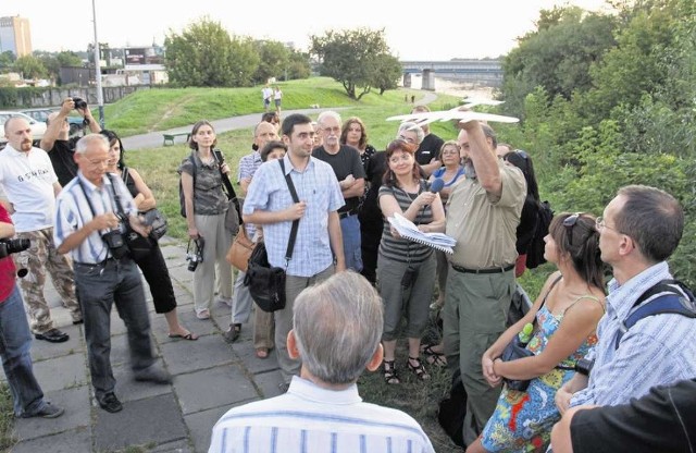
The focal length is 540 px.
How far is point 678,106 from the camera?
9.32 metres

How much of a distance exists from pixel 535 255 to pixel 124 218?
292 cm

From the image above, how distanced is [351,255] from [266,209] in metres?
1.20

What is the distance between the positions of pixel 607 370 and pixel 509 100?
2021 cm

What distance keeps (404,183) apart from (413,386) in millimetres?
1464

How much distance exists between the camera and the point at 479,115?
2588 millimetres

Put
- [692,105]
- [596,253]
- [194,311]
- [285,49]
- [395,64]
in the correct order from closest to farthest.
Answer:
1. [596,253]
2. [194,311]
3. [692,105]
4. [395,64]
5. [285,49]

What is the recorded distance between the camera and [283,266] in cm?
374

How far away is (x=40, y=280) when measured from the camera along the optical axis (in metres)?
4.64

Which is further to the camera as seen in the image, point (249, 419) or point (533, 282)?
point (533, 282)

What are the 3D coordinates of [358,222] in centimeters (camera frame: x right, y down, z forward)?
(9, -3, 475)

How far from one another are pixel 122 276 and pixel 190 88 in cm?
3849

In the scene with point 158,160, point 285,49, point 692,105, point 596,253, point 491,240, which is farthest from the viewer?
point 285,49

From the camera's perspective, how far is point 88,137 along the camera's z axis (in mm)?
3471

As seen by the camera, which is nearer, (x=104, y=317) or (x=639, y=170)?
(x=104, y=317)

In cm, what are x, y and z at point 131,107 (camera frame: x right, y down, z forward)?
(-1256, -690, 3138)

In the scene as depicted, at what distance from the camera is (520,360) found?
2.57m

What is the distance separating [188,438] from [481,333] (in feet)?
6.24

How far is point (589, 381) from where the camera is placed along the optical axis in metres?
1.91

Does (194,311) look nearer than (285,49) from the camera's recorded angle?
Yes

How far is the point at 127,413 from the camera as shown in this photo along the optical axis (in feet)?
11.8

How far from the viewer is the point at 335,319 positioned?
141 centimetres

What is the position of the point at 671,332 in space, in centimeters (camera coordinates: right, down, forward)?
(95, 31, 159)
